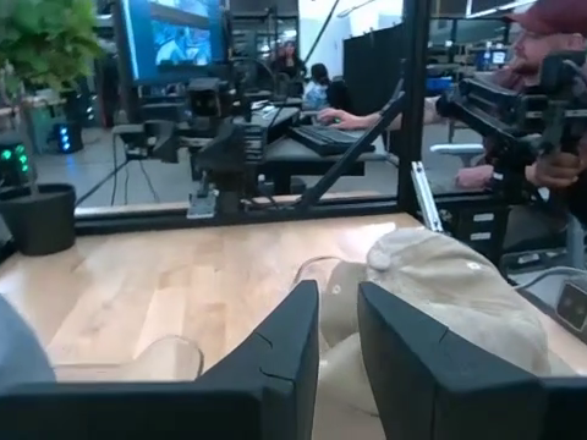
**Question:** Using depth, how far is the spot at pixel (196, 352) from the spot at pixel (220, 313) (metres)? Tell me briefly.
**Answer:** 0.076 meters or so.

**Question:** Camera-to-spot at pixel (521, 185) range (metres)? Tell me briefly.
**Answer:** Approximately 0.855 meters.

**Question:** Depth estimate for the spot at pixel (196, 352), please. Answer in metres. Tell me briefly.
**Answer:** Estimated at 0.415 meters.

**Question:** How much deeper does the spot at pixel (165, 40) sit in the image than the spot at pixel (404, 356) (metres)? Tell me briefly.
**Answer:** Approximately 1.180 meters.

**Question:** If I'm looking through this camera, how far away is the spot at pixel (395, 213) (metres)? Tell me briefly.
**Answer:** The depth is 0.821 meters.

